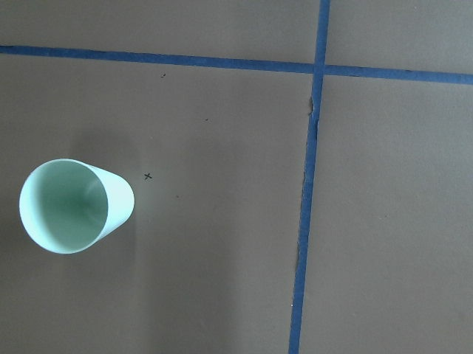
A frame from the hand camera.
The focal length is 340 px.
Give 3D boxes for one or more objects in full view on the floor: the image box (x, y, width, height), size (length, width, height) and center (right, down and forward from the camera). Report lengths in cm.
- white cup: [19, 159, 116, 95], [7.6, 7.4, 8.1], [-13.7, 2.3, 31.7] cm

